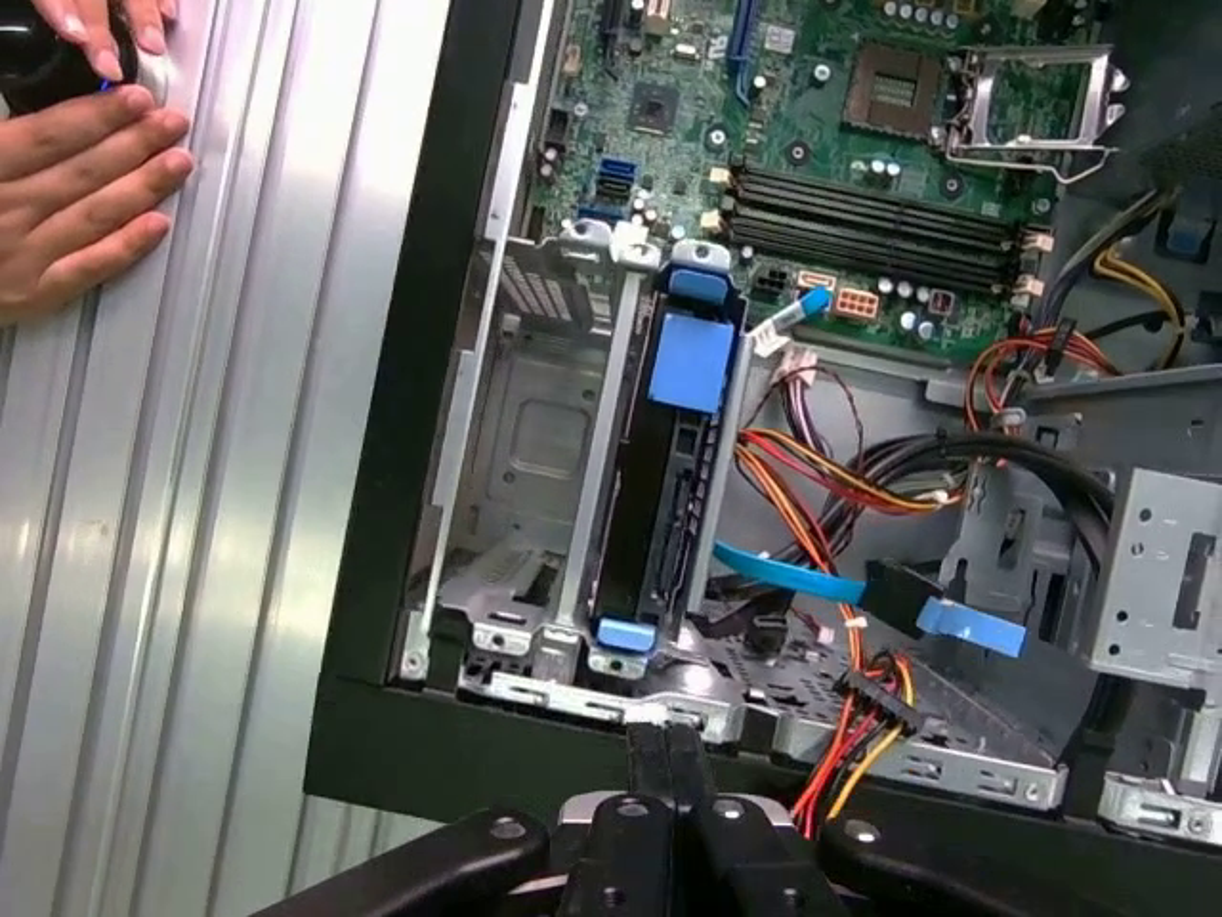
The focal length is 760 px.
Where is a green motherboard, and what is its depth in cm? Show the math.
Position in the image: (655, 96)
Edge pixels: (551, 109), (1056, 190)
Size in the image = sqrt((1056 - 551)^2 + (190 - 109)^2) = 511 px
True size ≈ 24.3 cm
Depth = focal length * true size / size in the image = 760 * 24.3 / 511 = 36.1 cm
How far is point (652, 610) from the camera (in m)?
0.23
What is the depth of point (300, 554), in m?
0.39
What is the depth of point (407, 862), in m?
0.10
